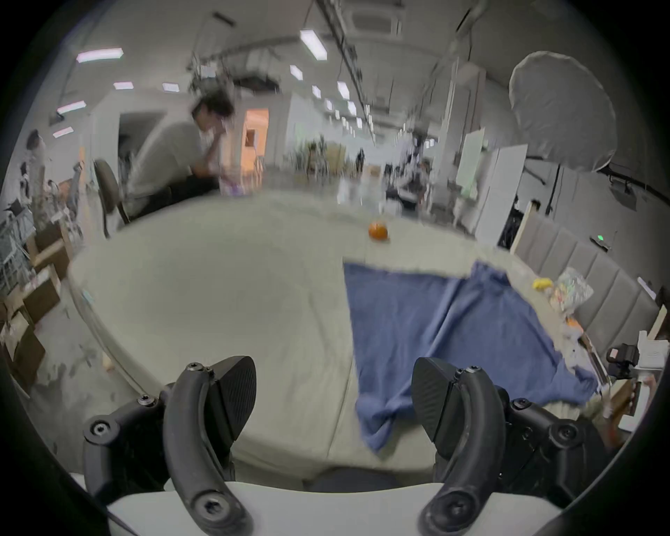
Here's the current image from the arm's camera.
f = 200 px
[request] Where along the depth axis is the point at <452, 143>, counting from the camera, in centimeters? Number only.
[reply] 424.5
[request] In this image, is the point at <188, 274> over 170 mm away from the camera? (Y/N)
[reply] Y
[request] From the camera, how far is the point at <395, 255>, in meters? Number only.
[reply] 0.633
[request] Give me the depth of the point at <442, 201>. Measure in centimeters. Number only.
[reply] 474.8
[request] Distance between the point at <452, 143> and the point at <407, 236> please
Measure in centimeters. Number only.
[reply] 567.5
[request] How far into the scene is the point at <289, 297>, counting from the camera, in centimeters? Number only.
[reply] 38.1
